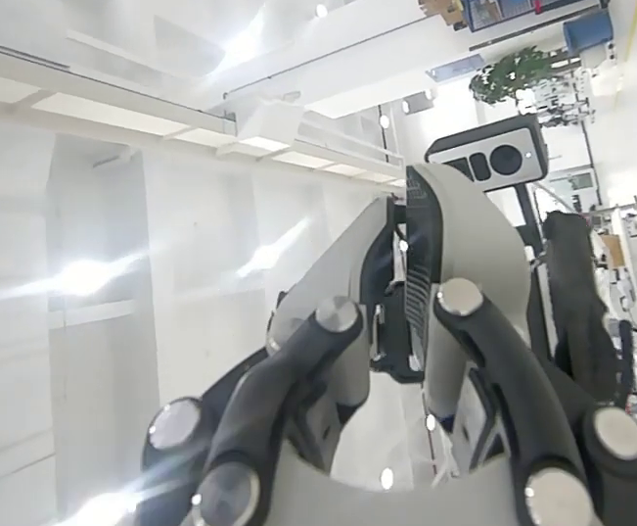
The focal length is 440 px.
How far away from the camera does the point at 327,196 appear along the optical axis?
22.250 ft

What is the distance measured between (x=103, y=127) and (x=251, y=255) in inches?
88.32

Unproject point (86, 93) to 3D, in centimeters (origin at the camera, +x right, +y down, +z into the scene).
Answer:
(-206.1, -158.2, 419.8)

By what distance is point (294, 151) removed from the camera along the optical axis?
5.928 meters

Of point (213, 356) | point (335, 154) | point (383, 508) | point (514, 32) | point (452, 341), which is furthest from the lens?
point (335, 154)

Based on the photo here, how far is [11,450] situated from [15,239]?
5.821 ft

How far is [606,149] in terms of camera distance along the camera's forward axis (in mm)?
5315

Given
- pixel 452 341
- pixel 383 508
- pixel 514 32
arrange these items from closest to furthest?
pixel 383 508
pixel 452 341
pixel 514 32

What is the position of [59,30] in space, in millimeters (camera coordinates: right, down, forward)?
(-2252, -2091, 4045)

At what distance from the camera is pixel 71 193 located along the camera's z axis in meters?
4.788

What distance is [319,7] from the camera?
610.8 cm

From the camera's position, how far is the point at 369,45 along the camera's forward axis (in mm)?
5493

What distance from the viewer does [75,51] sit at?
4.241 metres

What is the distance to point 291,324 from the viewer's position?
0.096 meters

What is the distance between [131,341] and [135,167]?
1.801 meters

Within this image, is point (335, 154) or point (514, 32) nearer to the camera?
point (514, 32)

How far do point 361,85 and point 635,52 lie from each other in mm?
3297

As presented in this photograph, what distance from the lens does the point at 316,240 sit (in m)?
6.662

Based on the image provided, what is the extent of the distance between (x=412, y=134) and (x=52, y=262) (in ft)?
17.033

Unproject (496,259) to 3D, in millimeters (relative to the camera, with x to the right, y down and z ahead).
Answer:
(41, -1, 96)

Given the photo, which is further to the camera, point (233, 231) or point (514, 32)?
point (233, 231)

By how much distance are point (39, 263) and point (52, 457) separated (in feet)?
5.680

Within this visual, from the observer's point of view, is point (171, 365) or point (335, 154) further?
point (335, 154)
